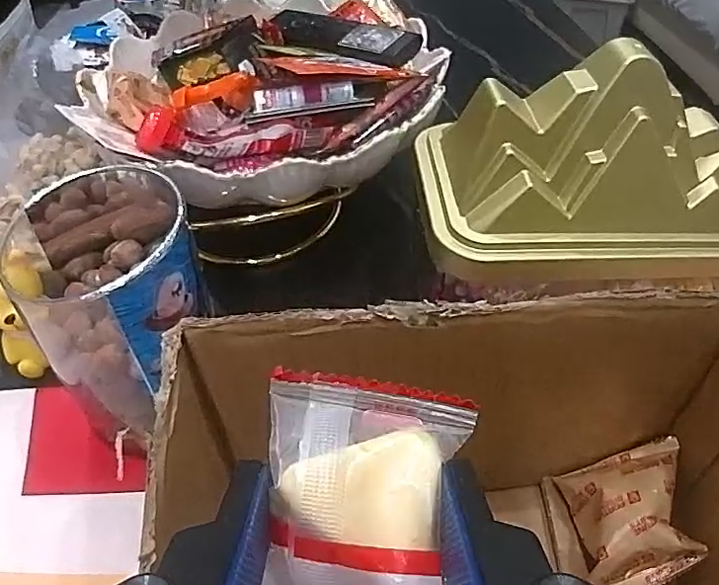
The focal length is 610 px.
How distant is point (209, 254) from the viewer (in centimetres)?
44.9

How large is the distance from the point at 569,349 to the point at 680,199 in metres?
0.140

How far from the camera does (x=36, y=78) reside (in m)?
0.439

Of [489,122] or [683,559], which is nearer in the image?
[683,559]

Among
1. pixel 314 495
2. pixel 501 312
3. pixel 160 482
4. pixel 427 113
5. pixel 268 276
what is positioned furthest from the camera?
pixel 268 276

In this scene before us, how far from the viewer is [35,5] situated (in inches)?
78.24

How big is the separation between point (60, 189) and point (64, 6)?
7.928 ft

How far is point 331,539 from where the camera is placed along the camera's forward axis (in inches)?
4.25

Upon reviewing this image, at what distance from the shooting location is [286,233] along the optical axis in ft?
1.517

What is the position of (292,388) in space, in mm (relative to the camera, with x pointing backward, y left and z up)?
(-126, 14, -20)

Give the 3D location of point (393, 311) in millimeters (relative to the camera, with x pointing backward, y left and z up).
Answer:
(-211, -12, -7)

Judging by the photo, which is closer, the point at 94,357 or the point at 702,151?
the point at 94,357

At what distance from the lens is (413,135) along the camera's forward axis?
388 mm

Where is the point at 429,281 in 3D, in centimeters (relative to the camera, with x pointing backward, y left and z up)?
(-43.6, -5.0, 0.8)

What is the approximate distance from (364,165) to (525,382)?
0.186 meters

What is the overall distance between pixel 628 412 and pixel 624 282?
8.5 centimetres

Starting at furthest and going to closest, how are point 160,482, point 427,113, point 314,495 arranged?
point 427,113 → point 160,482 → point 314,495

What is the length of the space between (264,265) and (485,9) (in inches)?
23.06

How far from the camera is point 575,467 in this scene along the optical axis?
301 millimetres

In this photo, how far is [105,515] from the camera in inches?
12.24

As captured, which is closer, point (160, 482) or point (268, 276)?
point (160, 482)

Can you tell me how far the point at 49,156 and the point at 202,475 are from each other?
327 millimetres

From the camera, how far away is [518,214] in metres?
0.302
